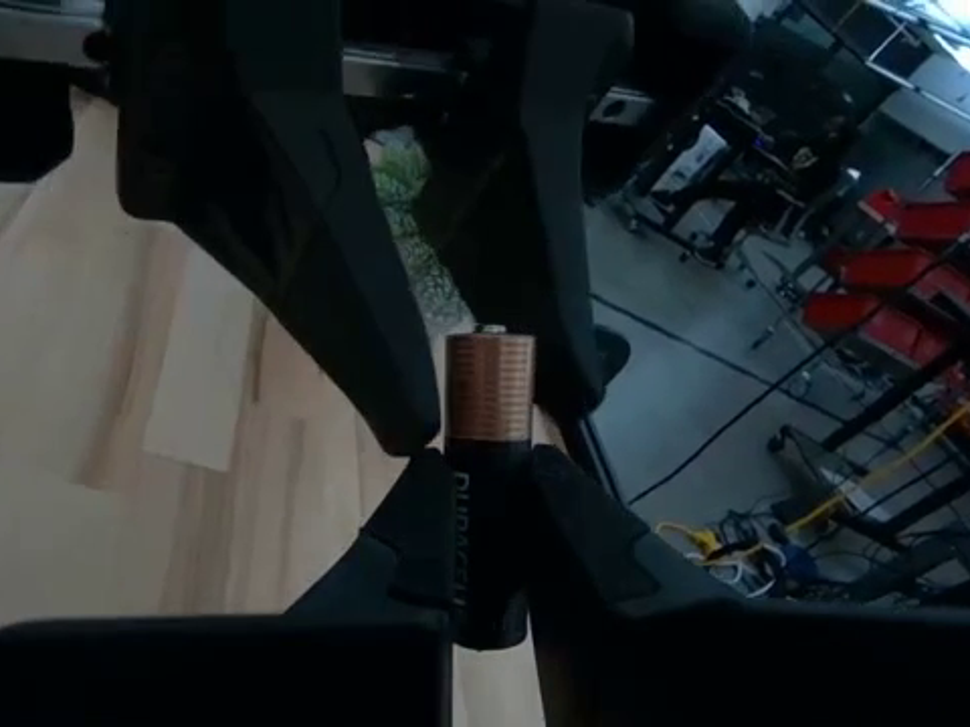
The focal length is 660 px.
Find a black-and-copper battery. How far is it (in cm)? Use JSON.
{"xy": [486, 354], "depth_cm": 9.8}
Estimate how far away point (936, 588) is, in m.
2.124
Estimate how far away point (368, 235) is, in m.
0.100
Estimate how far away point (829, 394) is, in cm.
388.9
